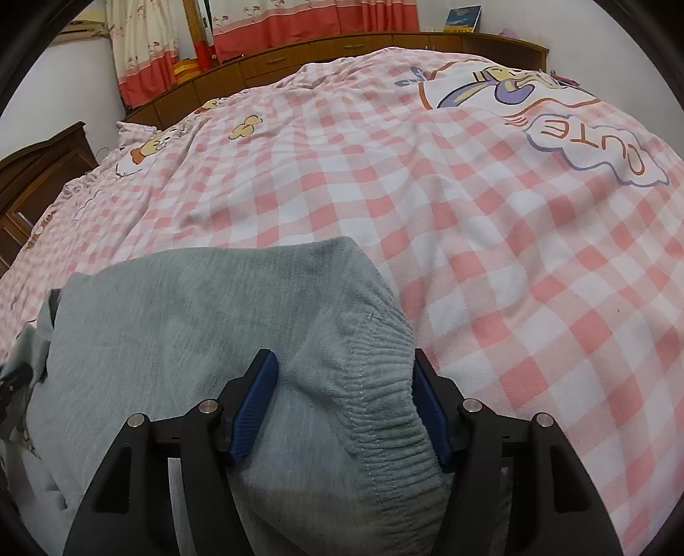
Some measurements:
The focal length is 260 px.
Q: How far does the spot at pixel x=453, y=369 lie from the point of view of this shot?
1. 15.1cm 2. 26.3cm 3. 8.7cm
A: 3
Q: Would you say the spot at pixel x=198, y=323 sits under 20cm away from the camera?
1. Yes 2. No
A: 1
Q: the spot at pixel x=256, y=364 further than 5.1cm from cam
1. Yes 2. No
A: 1
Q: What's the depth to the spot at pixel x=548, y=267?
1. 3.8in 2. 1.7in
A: 1
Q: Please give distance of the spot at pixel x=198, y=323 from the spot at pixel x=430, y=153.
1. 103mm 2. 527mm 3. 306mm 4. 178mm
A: 4
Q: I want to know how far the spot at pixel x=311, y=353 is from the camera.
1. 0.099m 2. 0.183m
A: 1
